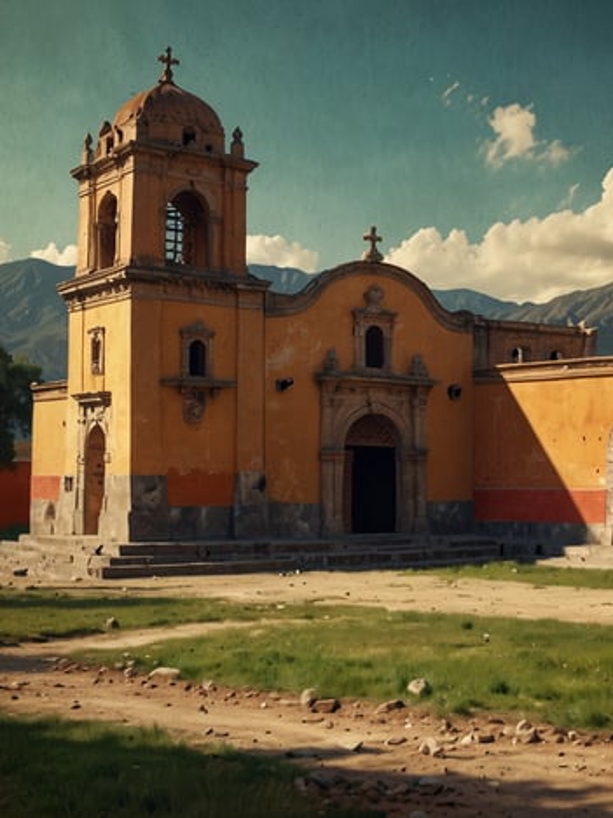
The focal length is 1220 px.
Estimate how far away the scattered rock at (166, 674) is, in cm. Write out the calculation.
Edge pixels: (149, 672), (180, 675)
True size ~ 31.4 cm
Apparent size = sqrt((180 - 149)**2 + (675 - 672)**2) = 31 px
Distance = focal length * true size / apparent size = 1220 * 31.4 / 31 = 1235.7 cm
